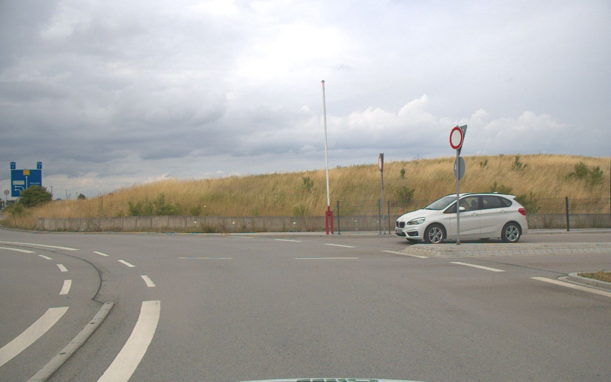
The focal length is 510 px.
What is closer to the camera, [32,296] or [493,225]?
[32,296]

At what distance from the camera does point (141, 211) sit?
1109 inches

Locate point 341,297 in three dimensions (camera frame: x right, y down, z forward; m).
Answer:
(0.46, 1.56, 7.73)

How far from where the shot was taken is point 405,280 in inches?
362

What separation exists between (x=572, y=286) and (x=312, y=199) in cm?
2181

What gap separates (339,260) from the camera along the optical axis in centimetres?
1235

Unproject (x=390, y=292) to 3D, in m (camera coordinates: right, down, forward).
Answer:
(1.26, 1.57, 8.07)

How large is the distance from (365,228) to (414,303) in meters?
17.6

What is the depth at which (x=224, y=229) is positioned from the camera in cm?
2529

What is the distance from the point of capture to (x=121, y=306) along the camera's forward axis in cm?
735

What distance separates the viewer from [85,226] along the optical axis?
96.4 ft

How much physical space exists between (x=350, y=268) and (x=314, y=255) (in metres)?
2.60

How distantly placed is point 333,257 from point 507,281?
16.5 ft

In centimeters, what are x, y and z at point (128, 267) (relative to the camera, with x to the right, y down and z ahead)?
(-417, 174, 1179)

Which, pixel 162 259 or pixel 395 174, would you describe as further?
pixel 395 174

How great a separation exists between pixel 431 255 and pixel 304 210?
13.9 metres

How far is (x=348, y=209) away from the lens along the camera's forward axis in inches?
1066

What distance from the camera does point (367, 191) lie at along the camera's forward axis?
107 feet

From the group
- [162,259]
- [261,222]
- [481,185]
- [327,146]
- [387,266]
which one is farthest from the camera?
[481,185]

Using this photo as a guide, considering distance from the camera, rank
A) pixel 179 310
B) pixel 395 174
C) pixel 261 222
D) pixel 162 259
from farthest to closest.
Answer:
pixel 395 174, pixel 261 222, pixel 162 259, pixel 179 310

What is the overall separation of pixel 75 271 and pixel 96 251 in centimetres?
546

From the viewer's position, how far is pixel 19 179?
6814 centimetres

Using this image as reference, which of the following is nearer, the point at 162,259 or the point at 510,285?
the point at 510,285
